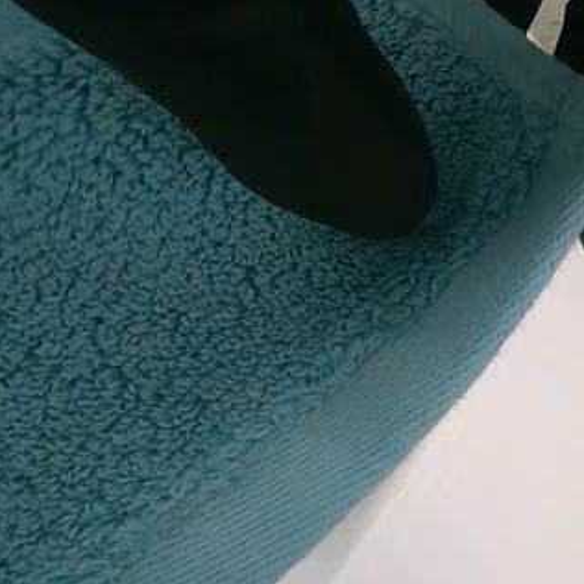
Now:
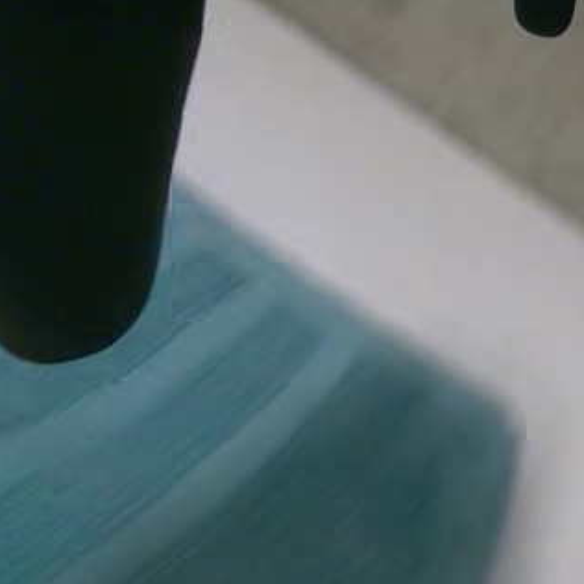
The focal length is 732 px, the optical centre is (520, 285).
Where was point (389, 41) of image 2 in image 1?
out of view
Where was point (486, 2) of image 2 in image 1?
out of view
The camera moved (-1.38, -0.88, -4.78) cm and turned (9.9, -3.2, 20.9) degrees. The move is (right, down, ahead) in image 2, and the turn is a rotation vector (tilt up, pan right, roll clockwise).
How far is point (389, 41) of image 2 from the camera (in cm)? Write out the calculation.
Same point in image 1: out of view, so can't triangulate
Depth: about 63.8 cm
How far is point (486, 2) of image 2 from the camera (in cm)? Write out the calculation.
Same point in image 1: out of view, so can't triangulate
Depth: about 60.9 cm
